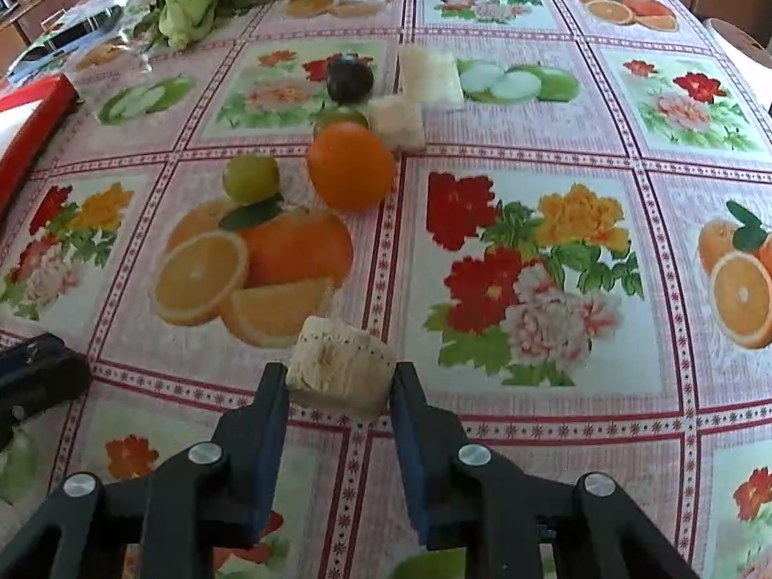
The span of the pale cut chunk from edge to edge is three centimetres.
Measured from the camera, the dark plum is twenty centimetres away.
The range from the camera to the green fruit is eighteen centimetres.
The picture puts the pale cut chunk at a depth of ten centimetres.
